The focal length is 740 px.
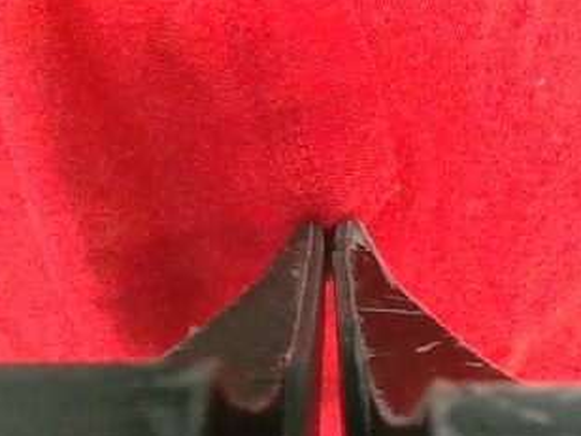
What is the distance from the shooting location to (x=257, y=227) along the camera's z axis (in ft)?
0.52

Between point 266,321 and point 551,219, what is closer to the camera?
point 266,321

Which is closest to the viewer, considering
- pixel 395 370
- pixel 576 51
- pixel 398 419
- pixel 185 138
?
pixel 398 419

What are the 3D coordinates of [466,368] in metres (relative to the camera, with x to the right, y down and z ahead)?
(0.019, 0.016, 0.080)

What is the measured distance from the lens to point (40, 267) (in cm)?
17.4

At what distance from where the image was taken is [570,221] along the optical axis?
146mm

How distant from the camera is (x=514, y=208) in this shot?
147mm

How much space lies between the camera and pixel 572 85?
0.446ft

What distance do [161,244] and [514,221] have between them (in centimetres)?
7.5

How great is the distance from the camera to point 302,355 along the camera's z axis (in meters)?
0.09

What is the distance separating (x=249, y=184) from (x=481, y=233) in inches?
1.93

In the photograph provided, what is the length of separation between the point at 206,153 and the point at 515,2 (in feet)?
0.23

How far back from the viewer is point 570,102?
13.7 centimetres

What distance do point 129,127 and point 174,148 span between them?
0.01m

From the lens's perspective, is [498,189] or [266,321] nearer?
[266,321]

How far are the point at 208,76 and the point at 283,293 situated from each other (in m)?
0.06

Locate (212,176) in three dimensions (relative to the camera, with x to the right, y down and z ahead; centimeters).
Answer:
(-1.6, -0.9, 15.6)

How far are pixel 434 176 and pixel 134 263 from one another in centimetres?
6.8

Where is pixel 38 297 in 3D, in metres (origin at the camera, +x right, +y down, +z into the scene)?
(-0.059, 0.018, 0.177)

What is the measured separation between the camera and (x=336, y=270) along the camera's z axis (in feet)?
0.39

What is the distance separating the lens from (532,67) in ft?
0.45

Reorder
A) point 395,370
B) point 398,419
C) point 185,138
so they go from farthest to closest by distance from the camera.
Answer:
point 185,138 > point 395,370 > point 398,419

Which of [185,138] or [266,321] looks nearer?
[266,321]
